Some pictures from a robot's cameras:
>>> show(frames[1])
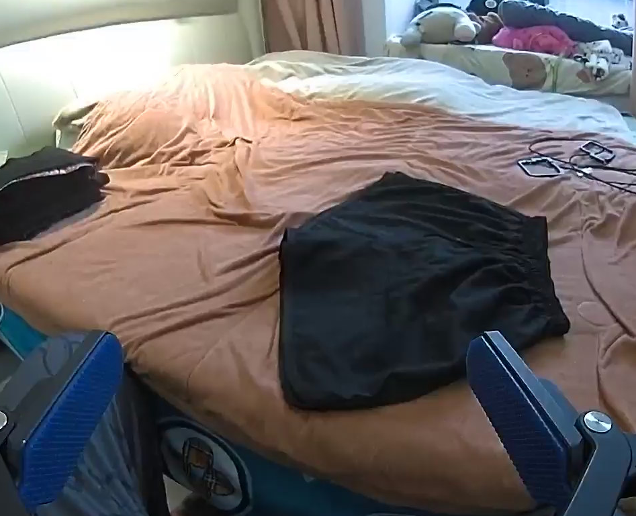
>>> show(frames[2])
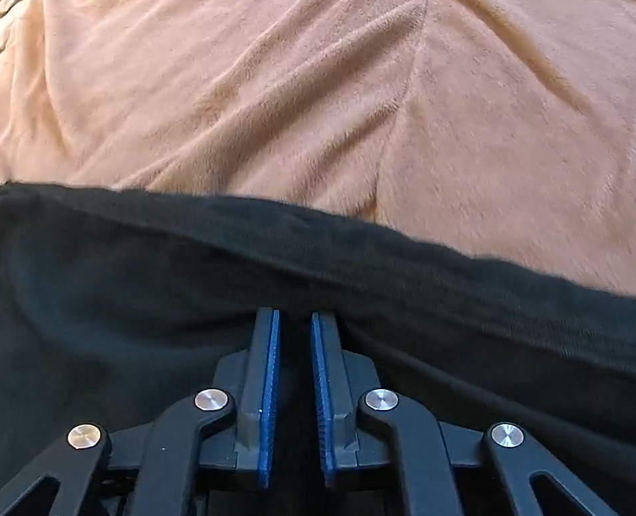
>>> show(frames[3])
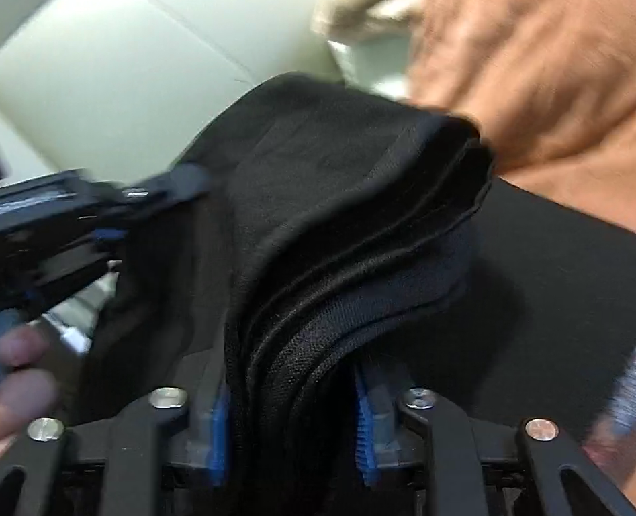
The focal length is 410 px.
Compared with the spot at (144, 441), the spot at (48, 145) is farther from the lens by 0.310 meters.
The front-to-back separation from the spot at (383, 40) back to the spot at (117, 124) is 0.060 meters.
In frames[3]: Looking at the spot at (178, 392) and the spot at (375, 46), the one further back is the spot at (375, 46).
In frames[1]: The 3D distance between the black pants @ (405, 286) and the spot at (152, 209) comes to 0.460 meters.
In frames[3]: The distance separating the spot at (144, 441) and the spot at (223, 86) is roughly 0.438 meters.
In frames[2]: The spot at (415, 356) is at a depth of 0.113 meters.
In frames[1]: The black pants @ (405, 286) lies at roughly 0.432 meters from the camera.
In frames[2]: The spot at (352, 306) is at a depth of 0.113 meters.
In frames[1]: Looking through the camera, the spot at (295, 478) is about 0.392 meters away.
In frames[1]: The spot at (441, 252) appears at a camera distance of 0.479 meters.
